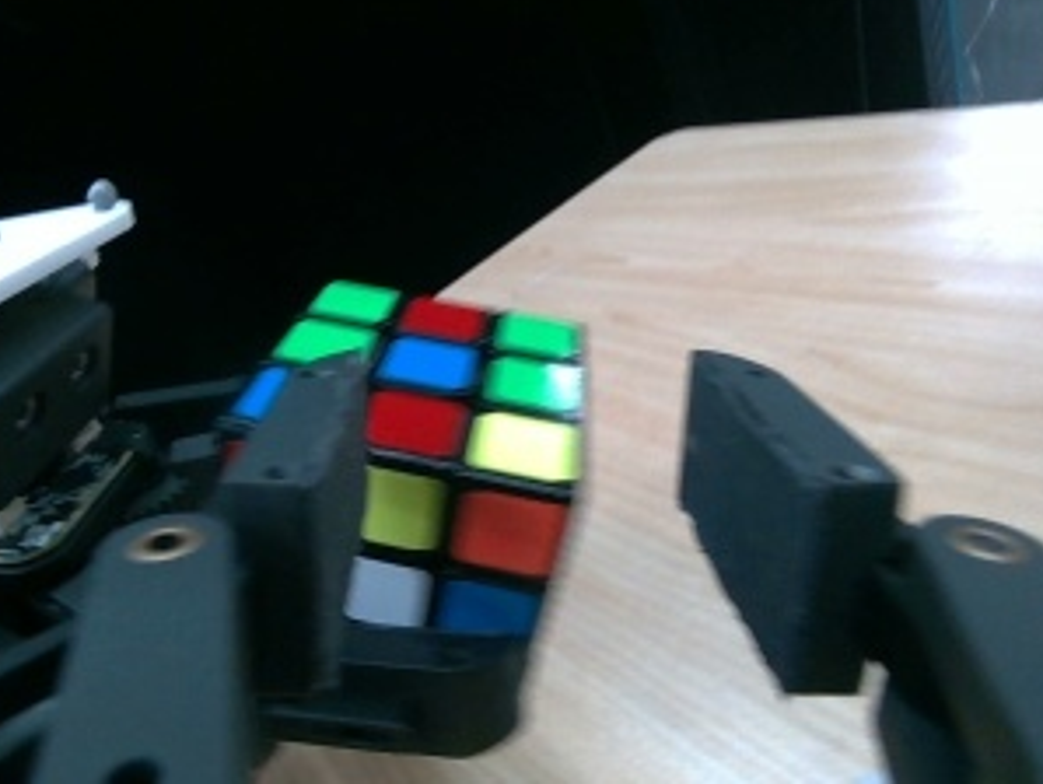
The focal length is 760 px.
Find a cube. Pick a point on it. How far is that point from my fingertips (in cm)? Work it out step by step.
Where the fingertips would meet: at (523, 408), depth ≈ 11.2 cm
Cube: at (439, 453), depth ≈ 12.2 cm
Ahead = object depth − fingertip depth = 12.2 − 11.2 = 1.0 cm
Right of the fingertips ≈ -1.3 cm
Down from the fingertips ≈ 0.8 cm
Distance = √(ahead² + right² + down²) = √(1.0² + (-1.3)² + 0.8²) = 1.8 cm
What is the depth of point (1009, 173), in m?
0.376
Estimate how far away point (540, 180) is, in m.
1.335
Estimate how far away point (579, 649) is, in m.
0.248
